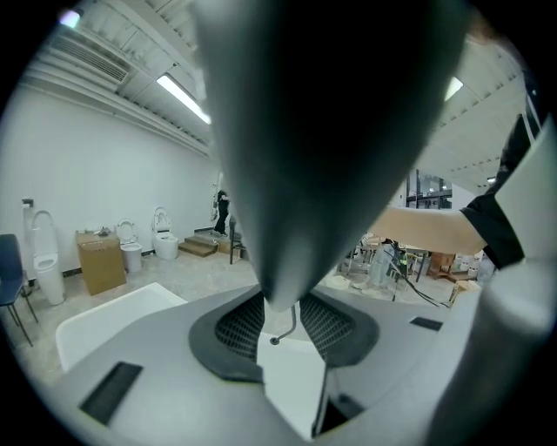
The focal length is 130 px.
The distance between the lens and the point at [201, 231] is 141.4 inches.
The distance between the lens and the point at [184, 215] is 114.1 inches.
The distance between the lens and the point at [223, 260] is 99.3 inches.
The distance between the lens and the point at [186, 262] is 84.3 inches.
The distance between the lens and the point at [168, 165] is 87.6 inches.
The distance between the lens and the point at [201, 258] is 97.4 inches.
